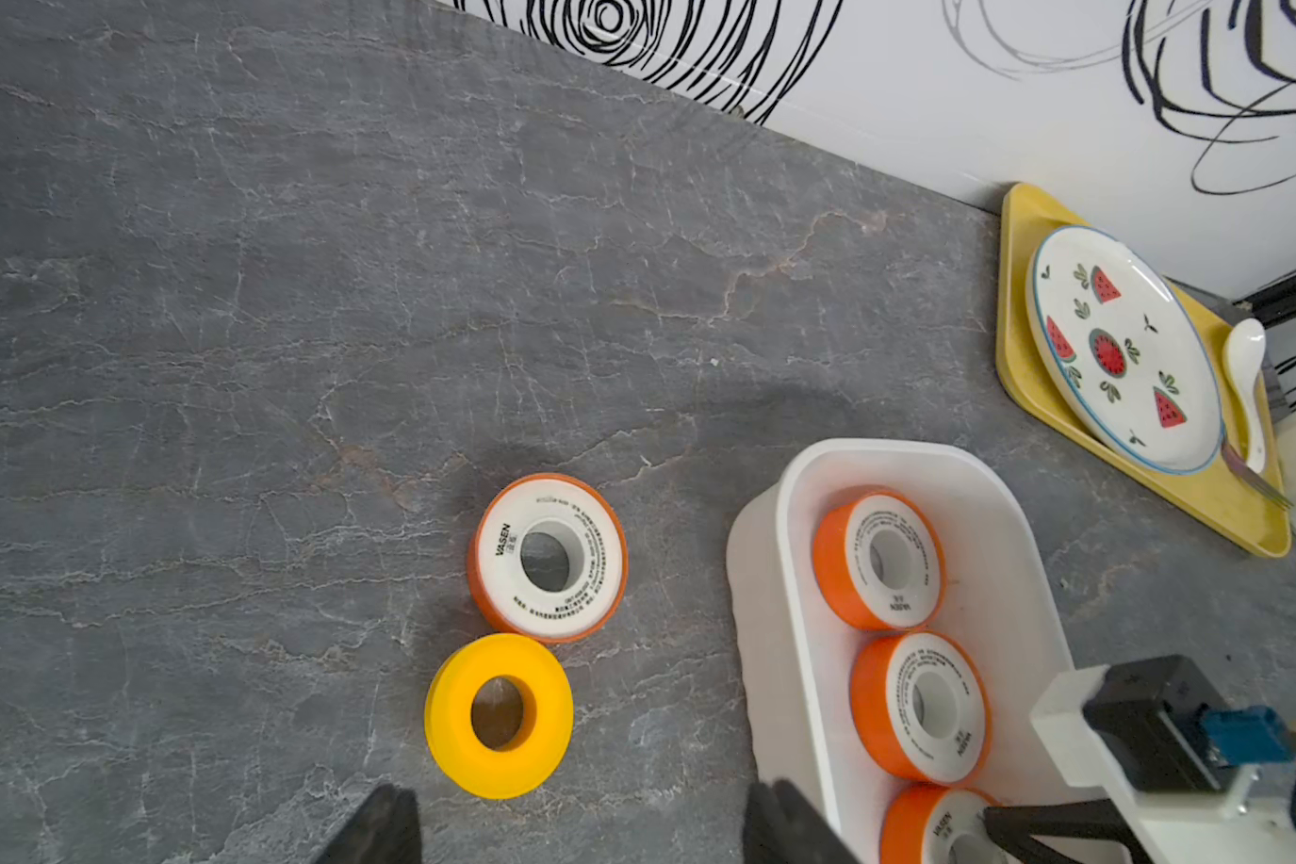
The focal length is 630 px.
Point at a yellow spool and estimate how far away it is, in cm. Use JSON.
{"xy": [507, 772], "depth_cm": 24.6}
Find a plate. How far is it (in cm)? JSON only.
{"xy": [1123, 352], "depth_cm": 52.0}
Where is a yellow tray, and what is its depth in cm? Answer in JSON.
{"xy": [1211, 494], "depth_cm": 51.0}
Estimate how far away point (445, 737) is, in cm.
24.3
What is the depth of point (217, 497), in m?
0.264
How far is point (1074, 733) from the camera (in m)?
0.220
